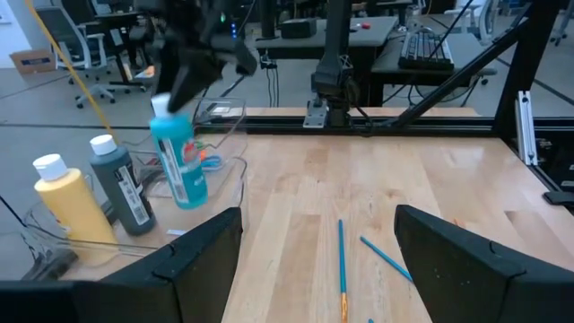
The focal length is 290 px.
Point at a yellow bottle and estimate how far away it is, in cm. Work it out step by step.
Pixel: (63, 188)
Edge pixels: (43, 157), (96, 241)
Span in pixels = sqrt((96 - 43)^2 + (241 - 157)^2) = 99 px
Actual span ≈ 12.9 cm
Depth = focal length * actual span / span in pixels = 290 * 12.9 / 99 = 37.8 cm
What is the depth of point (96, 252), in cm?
40.4
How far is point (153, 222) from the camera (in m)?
0.48
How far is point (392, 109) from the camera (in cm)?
82.1
